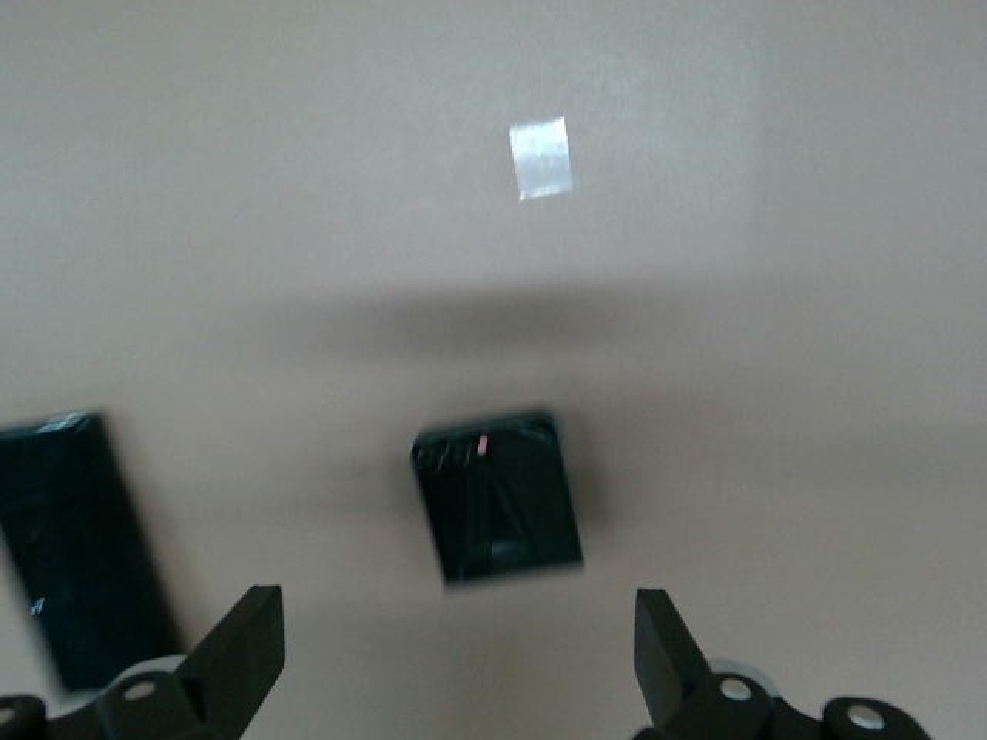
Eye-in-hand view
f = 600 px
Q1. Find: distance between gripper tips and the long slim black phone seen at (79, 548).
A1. approximately 26.3 cm

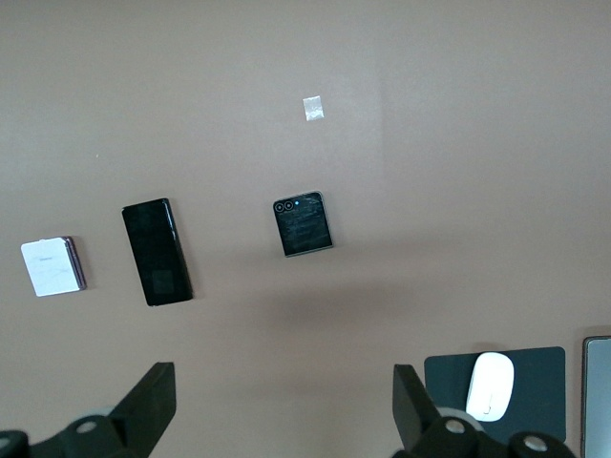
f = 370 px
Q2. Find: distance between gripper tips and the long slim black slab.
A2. approximately 44.8 cm

